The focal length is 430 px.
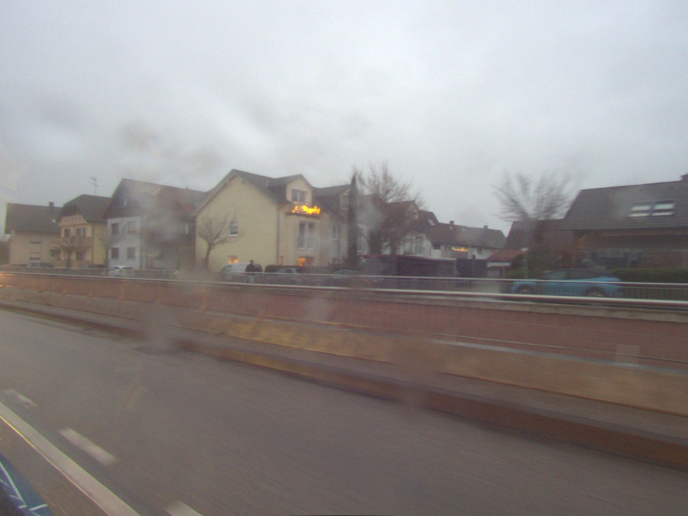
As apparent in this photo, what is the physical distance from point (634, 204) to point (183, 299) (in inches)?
1279

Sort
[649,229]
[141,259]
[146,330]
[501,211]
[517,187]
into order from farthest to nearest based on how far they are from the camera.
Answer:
[141,259] > [649,229] > [501,211] > [517,187] > [146,330]

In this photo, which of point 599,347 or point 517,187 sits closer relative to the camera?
point 599,347

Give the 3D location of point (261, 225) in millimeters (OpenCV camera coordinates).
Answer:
(-6769, -2534, 35025)

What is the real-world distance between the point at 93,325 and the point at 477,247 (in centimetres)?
6151

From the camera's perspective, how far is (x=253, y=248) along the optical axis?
35377 mm

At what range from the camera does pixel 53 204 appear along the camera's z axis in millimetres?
76676

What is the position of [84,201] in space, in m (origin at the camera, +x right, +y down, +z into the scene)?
(-33.27, -7.13, 54.98)

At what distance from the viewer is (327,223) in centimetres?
3791

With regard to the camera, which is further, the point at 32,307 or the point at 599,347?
the point at 32,307

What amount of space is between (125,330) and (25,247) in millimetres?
77115

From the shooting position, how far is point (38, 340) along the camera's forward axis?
29.0 ft

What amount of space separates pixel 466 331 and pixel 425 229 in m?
5.14

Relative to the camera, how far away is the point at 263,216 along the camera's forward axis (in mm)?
34779

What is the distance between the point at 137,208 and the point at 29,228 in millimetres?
39256

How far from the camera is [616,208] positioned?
3111cm

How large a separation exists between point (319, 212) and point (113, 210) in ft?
87.1

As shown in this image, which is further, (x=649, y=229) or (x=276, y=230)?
(x=276, y=230)

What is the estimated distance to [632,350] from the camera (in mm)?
11248

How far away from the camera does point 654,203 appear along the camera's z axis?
29.9 m

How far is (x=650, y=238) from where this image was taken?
29.5 metres

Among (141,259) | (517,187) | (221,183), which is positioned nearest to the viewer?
(517,187)

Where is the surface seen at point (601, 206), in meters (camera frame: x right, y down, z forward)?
(19.22, -3.75, 32.06)
